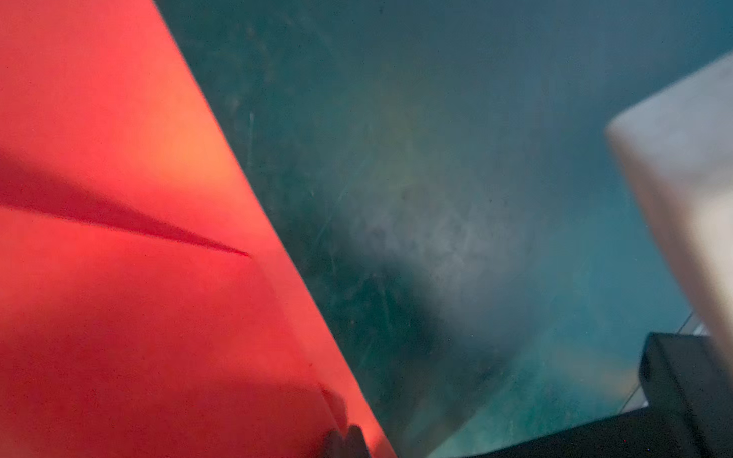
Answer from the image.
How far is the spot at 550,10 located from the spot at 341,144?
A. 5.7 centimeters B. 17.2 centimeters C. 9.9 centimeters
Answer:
C
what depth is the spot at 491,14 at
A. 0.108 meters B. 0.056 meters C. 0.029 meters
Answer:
A
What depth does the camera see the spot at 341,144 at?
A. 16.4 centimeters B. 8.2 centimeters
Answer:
B
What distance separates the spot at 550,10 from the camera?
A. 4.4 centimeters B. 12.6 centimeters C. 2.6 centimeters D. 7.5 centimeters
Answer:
B
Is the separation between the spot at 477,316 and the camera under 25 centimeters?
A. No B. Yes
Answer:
B
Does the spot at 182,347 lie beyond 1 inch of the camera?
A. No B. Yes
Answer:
B
